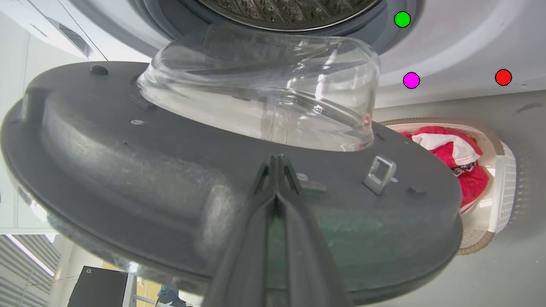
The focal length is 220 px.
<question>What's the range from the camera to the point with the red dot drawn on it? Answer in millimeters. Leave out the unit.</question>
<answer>319</answer>
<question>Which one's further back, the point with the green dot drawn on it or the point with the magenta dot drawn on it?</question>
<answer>point with the magenta dot drawn on it</answer>
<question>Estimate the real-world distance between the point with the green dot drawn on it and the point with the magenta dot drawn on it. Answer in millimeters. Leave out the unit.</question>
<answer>170</answer>
